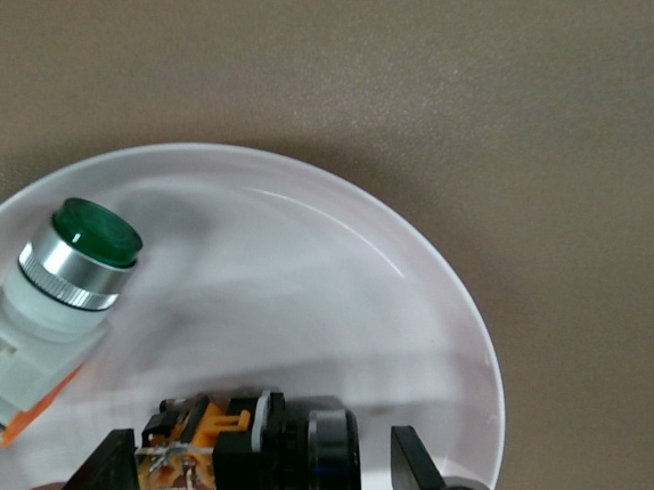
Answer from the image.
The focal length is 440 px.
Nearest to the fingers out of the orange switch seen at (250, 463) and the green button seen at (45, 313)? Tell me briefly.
the orange switch

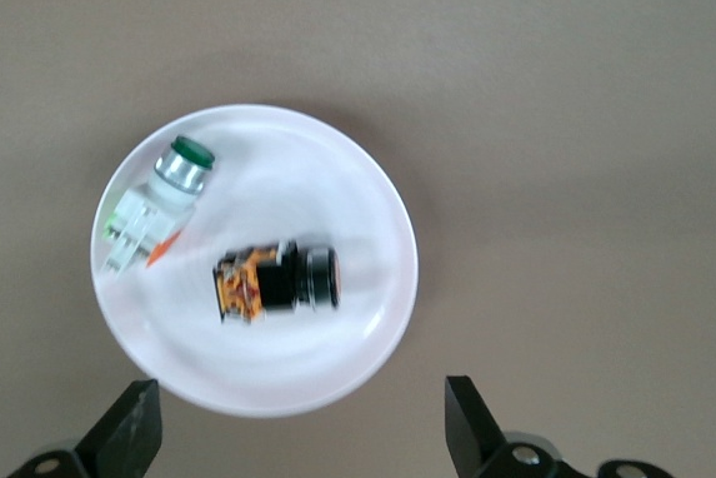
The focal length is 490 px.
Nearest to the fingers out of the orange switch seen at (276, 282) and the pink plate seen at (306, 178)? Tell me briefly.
the orange switch

